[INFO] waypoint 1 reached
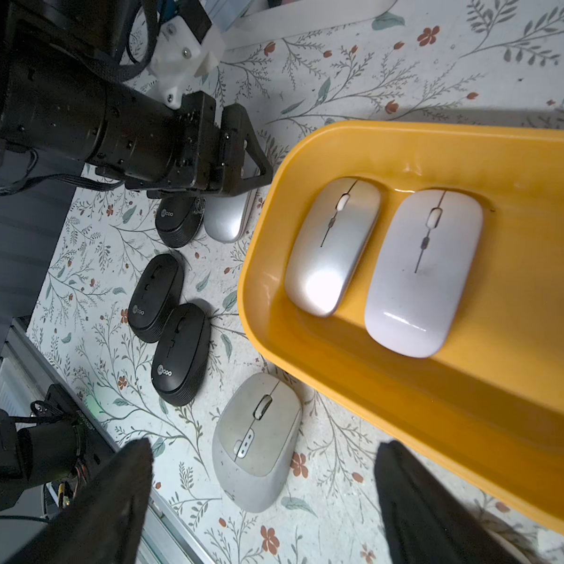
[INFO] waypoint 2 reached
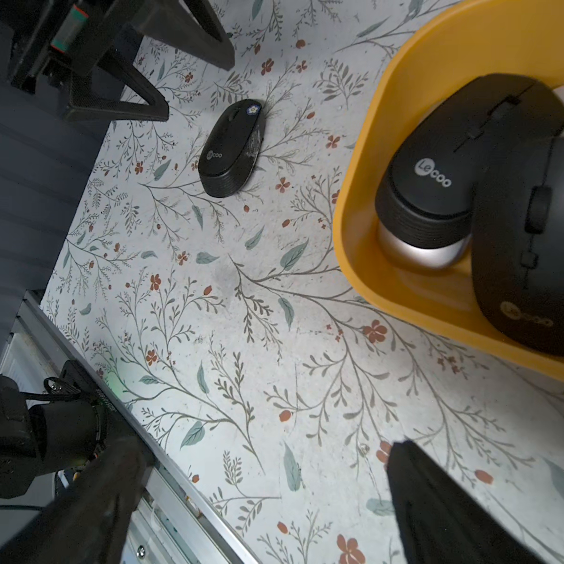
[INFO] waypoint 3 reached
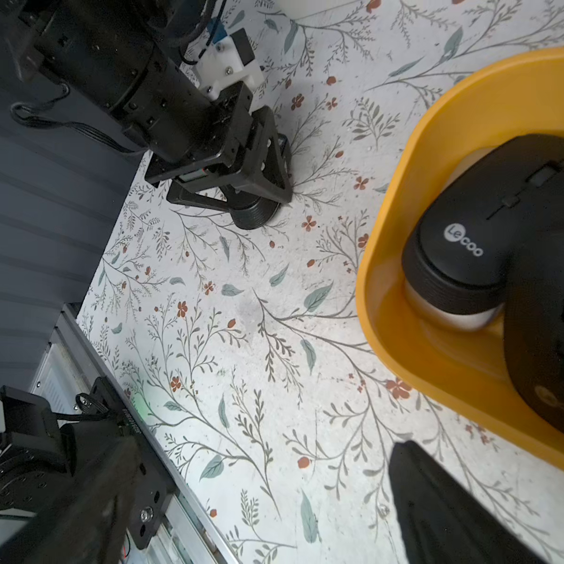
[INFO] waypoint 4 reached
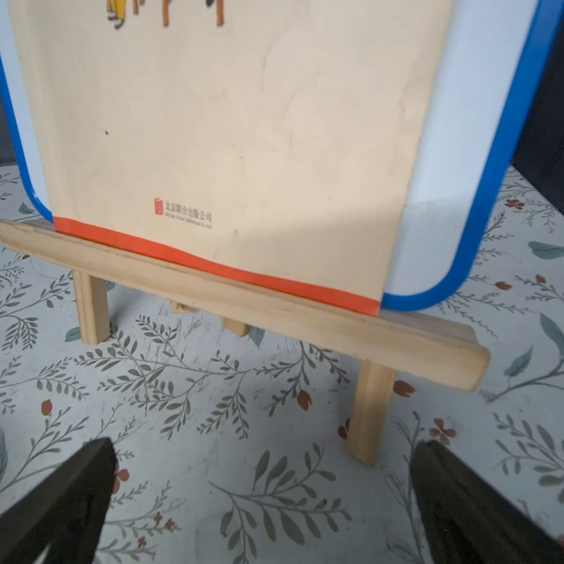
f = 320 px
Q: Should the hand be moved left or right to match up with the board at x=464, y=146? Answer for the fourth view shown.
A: Horizontally, the board at x=464, y=146 is offset from the gripper to the right.
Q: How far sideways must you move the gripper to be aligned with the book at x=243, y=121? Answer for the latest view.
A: Measured sideways from the fingers, the position of the book at x=243, y=121 is 0.9 centimetres to the left.
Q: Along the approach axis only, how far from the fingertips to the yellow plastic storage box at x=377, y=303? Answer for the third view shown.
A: For the fingertips to be even with the yellow plastic storage box at x=377, y=303, the arm must advance 9.8 centimetres.
